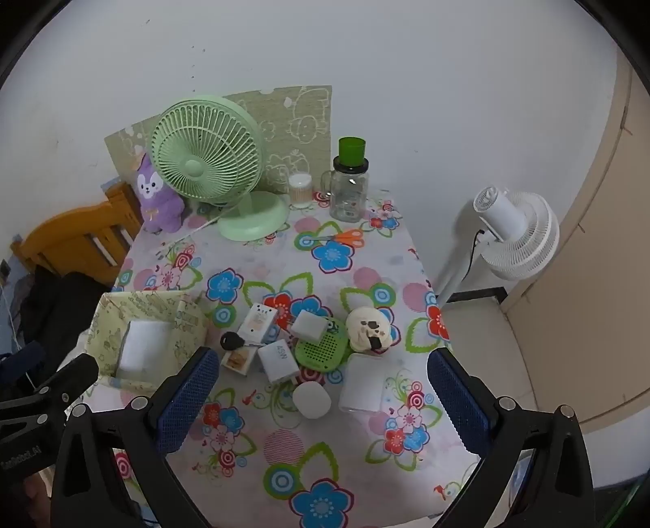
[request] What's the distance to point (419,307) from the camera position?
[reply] Close to 42.5 centimetres.
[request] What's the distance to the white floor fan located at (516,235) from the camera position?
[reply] Close to 54.3 centimetres.
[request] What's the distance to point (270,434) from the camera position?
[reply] Close to 30.0 centimetres.
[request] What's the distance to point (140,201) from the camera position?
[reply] Close to 49.2 centimetres.
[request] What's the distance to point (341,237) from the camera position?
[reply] Close to 53.2 centimetres.
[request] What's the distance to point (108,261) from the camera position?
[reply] Close to 71.3 centimetres.
